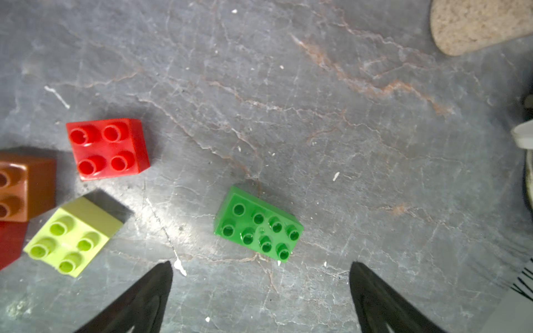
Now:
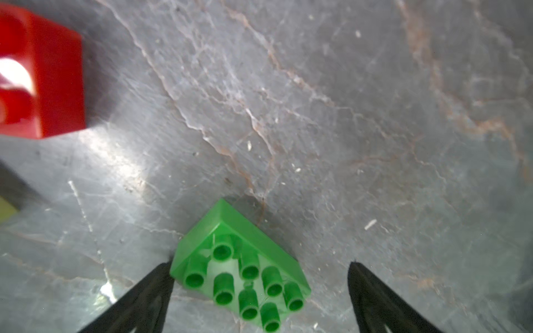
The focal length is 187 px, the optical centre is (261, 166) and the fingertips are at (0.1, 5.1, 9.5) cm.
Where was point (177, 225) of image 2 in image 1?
[210, 210]
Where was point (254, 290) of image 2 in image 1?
[266, 235]
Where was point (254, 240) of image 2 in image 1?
[258, 202]
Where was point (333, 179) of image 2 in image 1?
[298, 153]
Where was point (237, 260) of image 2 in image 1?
[250, 214]
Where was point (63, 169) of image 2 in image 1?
[142, 192]
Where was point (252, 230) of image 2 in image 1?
[256, 199]
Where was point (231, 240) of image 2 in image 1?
[243, 201]
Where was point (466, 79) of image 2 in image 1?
[361, 66]
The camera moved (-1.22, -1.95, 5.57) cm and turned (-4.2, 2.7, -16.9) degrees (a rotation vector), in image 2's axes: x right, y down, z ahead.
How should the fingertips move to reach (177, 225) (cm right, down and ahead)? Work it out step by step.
In image 1: (210, 210)
Lens distortion: small
With the camera's turn undone = (210, 210) rotated by (4.2, -2.7, 16.9) degrees = (192, 179)
Shift in y = 179 − 225 = -46 px
Pixels from centre = 179 − 166 = 13 px
Depth = (focal length × move down − pixels from centre × move ahead) ÷ shift = (187 × (-1.95) − 13 × 5.57) ÷ (-46) = (-364.65 − 72.41) ÷ (-46) = -437.06 ÷ (-46) = 9.5 cm
Right of the camera ≈ -4.3 cm
Down from the camera ≈ 2.8 cm
Offset = (right, down, depth) − fingertips = (-4.3, 2.8, 9.5) − (0.1, 5.1, 9.5) = (-4.4, -2.3, 0.0) cm
Is that point where the fingertips would close? no
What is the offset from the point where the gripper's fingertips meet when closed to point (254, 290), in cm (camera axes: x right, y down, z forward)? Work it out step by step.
In image 1: (266, 235)
Lens distortion: small
With the camera's turn undone = (266, 235) rotated by (4.2, -2.7, 16.9) degrees = (239, 217)
Shift in y = 217 − 290 = -73 px
Pixels from centre = 217 − 166 = 51 px
Depth = (focal length × move down − pixels from centre × move ahead) ÷ shift = (187 × (-1.95) − 51 × 5.57) ÷ (-73) = (-364.65 − 284.07) ÷ (-73) = -648.72 ÷ (-73) = 8.9 cm
Right of the camera ≈ -0.3 cm
Down from the camera ≈ 5.5 cm
Offset = (right, down, depth) − fingertips = (-0.3, 5.5, 8.9) − (0.1, 5.1, 9.5) = (-0.4, 0.4, -0.6) cm
Is that point where the fingertips would close? yes
